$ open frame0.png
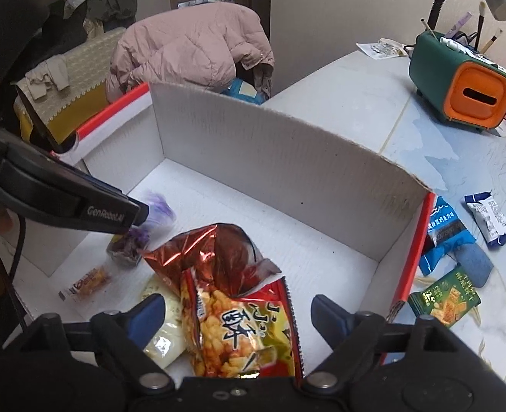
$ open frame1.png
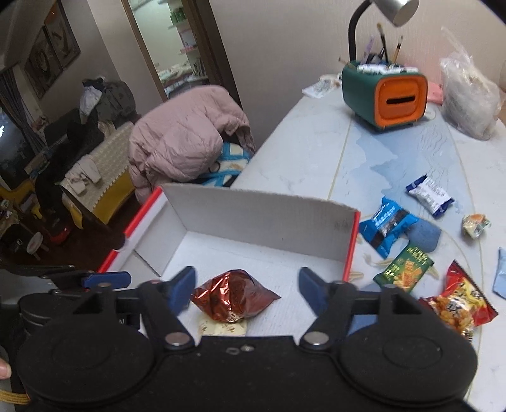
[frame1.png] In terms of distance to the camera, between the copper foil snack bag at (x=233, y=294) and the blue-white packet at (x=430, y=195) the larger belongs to the blue-white packet.
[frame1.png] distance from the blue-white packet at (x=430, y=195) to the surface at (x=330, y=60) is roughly seventy-nine centimetres
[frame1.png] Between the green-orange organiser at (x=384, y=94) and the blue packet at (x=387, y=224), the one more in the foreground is the blue packet.
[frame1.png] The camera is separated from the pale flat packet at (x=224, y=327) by twenty-five centimetres.
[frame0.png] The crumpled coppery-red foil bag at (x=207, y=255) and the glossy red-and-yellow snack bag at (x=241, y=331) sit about six centimetres from each other.
